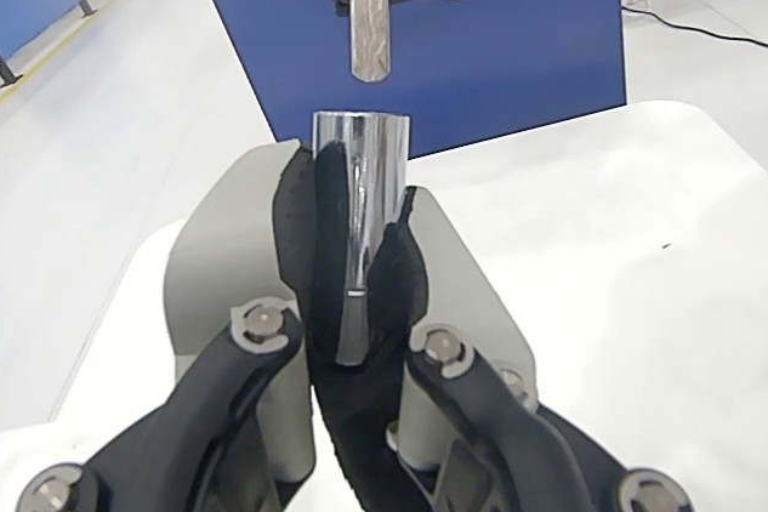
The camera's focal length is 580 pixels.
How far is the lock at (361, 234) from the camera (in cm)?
11.3
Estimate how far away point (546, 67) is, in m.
0.60
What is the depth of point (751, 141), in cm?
137.5
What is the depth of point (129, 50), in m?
3.79
